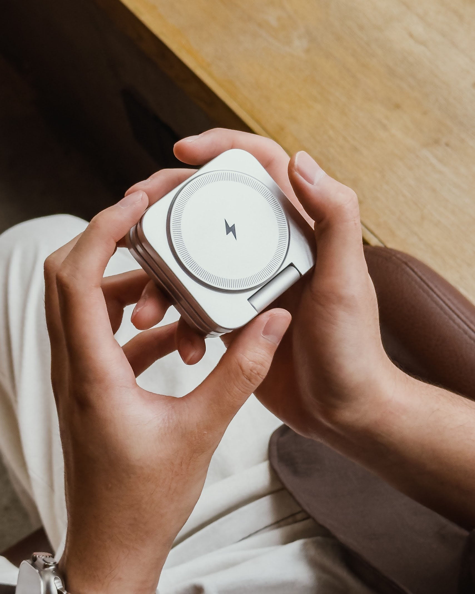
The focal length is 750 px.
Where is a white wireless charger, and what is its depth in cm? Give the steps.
Location: (224, 243)
Edge pixels: (165, 291), (284, 195)
Apparent size = √((284 − 165)² + (291 − 195)²) = 153 px
Actual size ≈ 6.3 cm
Distance from the camera = focal length × actual size / apparent size = 750 × 6.3 / 153 = 30.9 cm
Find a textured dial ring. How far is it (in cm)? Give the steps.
Location: (228, 230)
Edge pixels: (182, 188), (275, 272)
Apparent size = √((275 − 182)² + (272 − 188)²) = 125 px
Actual size ≈ 5.2 cm
Distance from the camera = focal length × actual size / apparent size = 750 × 5.2 / 125 = 31.2 cm
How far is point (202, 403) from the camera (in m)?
0.297
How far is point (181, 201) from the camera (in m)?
0.312
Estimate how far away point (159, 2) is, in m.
0.422
